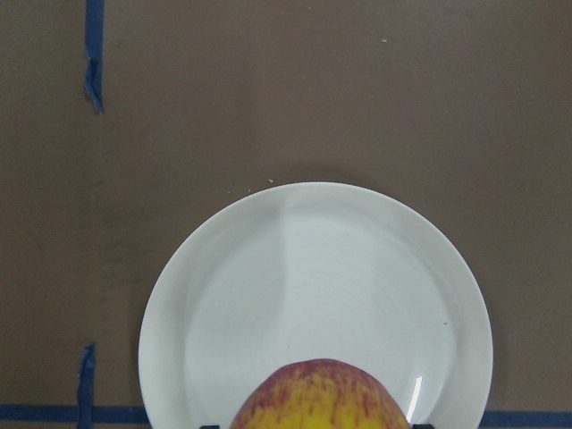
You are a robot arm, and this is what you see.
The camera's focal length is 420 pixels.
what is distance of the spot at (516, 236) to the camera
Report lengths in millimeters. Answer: 256
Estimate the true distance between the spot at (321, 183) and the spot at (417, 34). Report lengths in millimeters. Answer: 115
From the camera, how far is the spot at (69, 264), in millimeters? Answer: 247
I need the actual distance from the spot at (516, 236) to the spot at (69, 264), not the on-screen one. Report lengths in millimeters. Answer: 271
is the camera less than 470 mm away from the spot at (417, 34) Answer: Yes.
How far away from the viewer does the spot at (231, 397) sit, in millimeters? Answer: 241
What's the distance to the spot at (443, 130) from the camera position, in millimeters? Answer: 255
